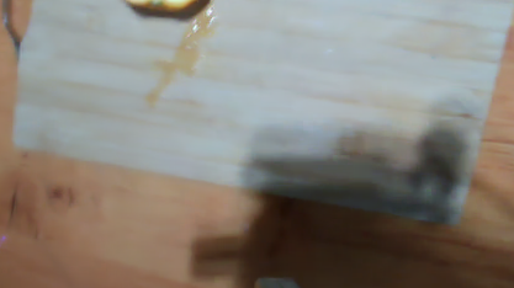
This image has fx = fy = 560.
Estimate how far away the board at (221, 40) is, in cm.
38.9
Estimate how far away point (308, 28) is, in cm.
38.2
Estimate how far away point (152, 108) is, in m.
0.411
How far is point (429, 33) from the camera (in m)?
0.370
